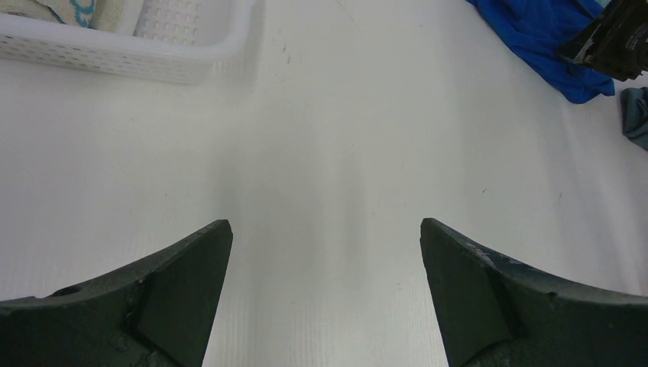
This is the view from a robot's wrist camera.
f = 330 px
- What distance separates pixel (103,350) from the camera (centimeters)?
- Roughly 6 centimeters.
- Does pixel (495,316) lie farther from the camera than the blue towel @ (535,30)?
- No.
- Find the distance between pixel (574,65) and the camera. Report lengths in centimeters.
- Roughly 51 centimeters.
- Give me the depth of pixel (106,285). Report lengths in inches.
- Roughly 3 inches.
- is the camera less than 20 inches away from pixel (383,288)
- Yes.
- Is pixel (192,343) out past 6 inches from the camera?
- No.
